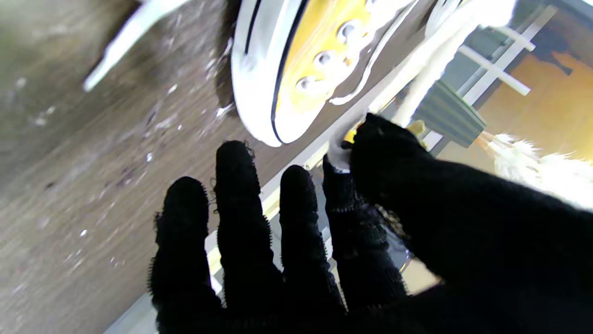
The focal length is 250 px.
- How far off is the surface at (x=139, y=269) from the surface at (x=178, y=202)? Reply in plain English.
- ~31.6 centimeters
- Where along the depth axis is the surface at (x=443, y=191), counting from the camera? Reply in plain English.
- I'd say 5.4 centimeters.
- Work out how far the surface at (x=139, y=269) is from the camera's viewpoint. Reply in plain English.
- Around 33.8 centimeters.
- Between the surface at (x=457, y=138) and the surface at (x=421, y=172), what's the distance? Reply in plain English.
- I'd say 52.2 centimeters.
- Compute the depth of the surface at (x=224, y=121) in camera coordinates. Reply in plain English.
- Around 21.6 centimeters.
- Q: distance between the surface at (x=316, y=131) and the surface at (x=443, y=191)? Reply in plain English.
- Looks like 38.7 centimeters.
